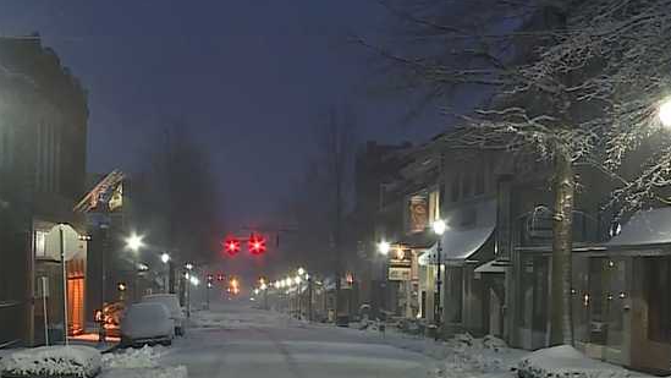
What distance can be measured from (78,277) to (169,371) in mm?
20178

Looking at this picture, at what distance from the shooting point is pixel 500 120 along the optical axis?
2378 cm

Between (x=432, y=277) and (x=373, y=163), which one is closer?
(x=432, y=277)

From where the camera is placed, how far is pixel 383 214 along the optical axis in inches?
2732

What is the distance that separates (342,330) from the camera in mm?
48208

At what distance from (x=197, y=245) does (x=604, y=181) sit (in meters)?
39.8

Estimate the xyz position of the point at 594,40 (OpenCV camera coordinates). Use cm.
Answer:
(352, -201, 1405)

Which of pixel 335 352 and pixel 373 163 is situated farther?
pixel 373 163

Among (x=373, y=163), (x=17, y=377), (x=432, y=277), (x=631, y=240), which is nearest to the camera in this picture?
(x=17, y=377)

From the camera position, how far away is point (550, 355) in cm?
2079

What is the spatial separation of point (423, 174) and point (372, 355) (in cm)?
2302

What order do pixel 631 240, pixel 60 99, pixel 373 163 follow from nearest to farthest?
1. pixel 631 240
2. pixel 60 99
3. pixel 373 163

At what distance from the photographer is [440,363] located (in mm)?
27843

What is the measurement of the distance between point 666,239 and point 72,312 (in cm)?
2513

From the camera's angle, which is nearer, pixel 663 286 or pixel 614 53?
pixel 614 53

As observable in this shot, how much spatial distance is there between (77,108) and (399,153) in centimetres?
1362

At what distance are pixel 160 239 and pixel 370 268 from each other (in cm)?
1536

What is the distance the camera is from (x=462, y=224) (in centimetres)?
4401

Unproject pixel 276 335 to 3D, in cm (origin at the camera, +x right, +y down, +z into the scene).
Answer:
(-237, 593, 4042)

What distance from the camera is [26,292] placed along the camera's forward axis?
3244 centimetres

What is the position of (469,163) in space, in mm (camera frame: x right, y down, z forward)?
(3544, -671, 26936)

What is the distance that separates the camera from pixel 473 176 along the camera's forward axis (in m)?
42.5

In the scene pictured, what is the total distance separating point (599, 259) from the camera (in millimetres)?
30393
